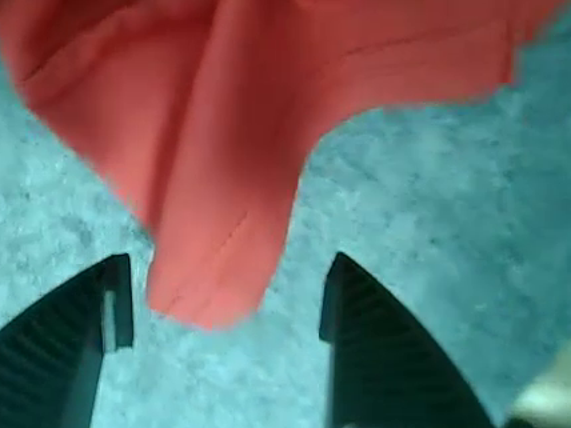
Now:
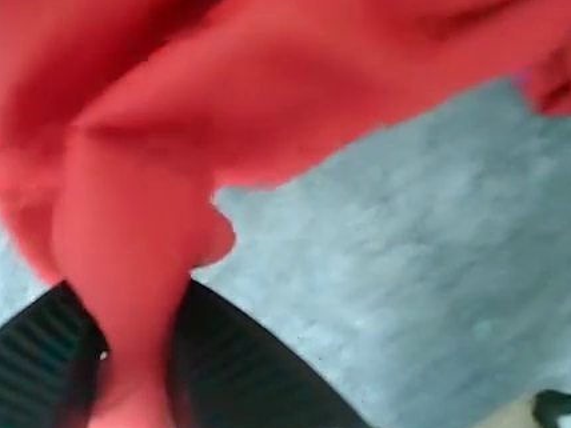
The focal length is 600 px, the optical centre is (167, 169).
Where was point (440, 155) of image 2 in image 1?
[410, 121]
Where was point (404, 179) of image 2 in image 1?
[383, 153]
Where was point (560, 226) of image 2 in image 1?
[561, 155]
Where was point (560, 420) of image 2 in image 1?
out of view
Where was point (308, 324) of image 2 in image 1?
hidden
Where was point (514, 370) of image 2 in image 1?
[564, 306]
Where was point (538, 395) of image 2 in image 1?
out of view
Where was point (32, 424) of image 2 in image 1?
on the gripper
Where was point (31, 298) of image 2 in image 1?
hidden
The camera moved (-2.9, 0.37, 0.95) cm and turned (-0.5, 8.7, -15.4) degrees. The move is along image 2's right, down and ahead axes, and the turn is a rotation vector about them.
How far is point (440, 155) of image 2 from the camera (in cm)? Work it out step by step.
Same point in image 1: (410, 121)
Lens distortion: small
With the camera's turn undone = (410, 121) rotated by (0.5, -8.7, 15.4) degrees = (315, 170)
Disparity in x = 315 - 440 = -125 px
Pixels from centre = 315 - 167 = 148 px
Depth = (focal length · move right - pixels from centre · move ahead) / disparity = (600 · (-2.9) - 148 · 0.95) / (-125) = (-1740 - 140.6) / (-125) = -1880.6 / (-125) = 15.0 cm
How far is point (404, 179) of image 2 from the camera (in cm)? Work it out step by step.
Same point in image 1: (383, 153)
Lens distortion: small
With the camera's turn undone = (383, 153) rotated by (0.5, -8.7, 15.4) degrees = (283, 192)
Disparity in x = 283 - 404 = -121 px
Pixels from centre = 283 - 167 = 116 px
Depth = (focal length · move right - pixels from centre · move ahead) / disparity = (600 · (-2.9) - 116 · 0.95) / (-121) = (-1740 - 110.2) / (-121) = -1850.2 / (-121) = 15.3 cm
